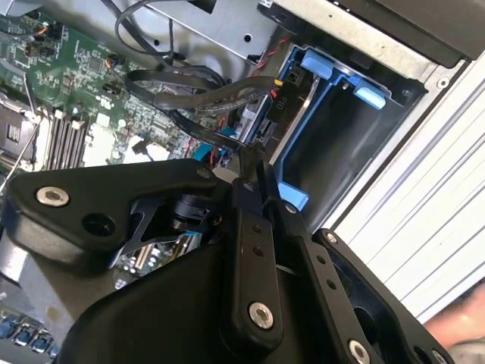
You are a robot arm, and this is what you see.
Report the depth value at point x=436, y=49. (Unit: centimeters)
13.4 cm.
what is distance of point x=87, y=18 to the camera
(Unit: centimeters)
30.1 cm.
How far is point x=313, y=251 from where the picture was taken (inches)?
3.7 in.
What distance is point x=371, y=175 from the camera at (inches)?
6.6 in.
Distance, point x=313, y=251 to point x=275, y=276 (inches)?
0.8 in.
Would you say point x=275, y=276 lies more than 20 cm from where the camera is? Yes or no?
No.
